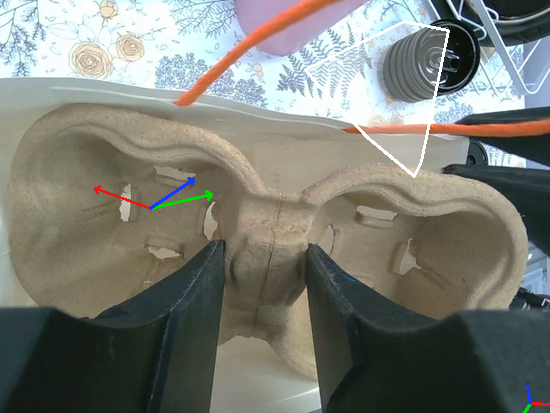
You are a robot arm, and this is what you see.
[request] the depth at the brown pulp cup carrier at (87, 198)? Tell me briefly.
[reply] It's 5.9 in away.
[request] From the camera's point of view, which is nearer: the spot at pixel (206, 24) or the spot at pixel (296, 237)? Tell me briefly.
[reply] The spot at pixel (296, 237) is the nearer one.
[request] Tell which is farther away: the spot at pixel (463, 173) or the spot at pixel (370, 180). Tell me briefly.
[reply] The spot at pixel (463, 173) is the farther one.
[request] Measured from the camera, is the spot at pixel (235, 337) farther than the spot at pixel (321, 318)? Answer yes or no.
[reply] yes
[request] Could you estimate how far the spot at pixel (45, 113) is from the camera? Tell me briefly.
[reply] Roughly 4.8 in from the viewpoint.
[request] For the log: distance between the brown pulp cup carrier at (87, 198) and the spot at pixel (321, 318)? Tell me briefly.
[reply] My estimate is 4.6 in.
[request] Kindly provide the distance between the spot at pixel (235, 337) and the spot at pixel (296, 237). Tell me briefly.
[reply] 2.7 in or so.
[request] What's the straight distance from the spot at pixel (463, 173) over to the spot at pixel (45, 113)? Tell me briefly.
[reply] Roughly 6.8 in in a straight line.
